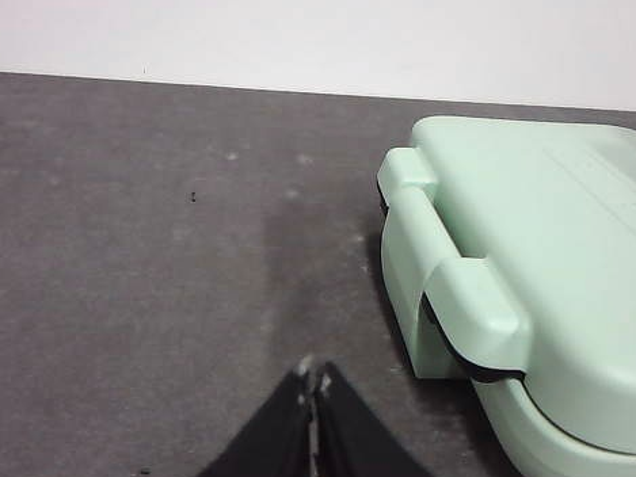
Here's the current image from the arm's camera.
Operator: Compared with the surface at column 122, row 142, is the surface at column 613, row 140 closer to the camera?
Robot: yes
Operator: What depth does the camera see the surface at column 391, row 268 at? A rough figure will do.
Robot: 14 inches
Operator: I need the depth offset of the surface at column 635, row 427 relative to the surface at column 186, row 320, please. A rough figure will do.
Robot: -5 inches
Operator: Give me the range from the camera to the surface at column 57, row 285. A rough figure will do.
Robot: 14 inches
